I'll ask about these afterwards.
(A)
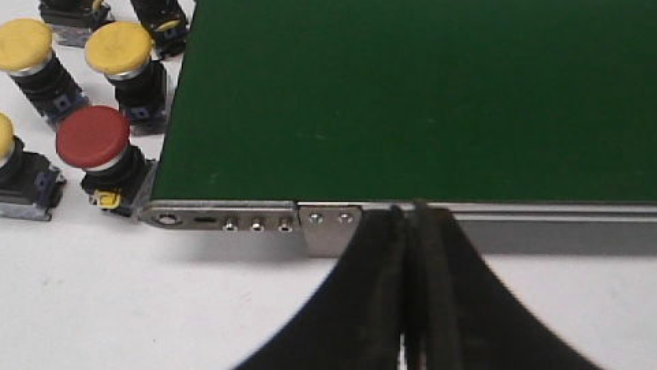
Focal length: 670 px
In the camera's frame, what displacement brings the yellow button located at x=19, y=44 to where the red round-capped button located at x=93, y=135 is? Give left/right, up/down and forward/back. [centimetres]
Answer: right by 5.9 cm; down by 5.2 cm; back by 3.4 cm
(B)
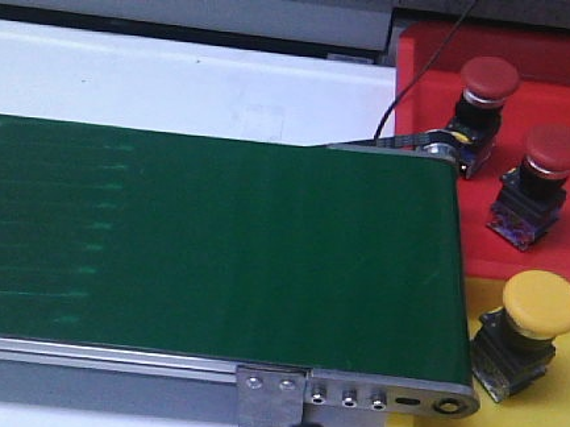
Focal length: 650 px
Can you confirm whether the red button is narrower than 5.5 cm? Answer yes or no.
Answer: yes
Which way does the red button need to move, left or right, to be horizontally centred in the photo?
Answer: left
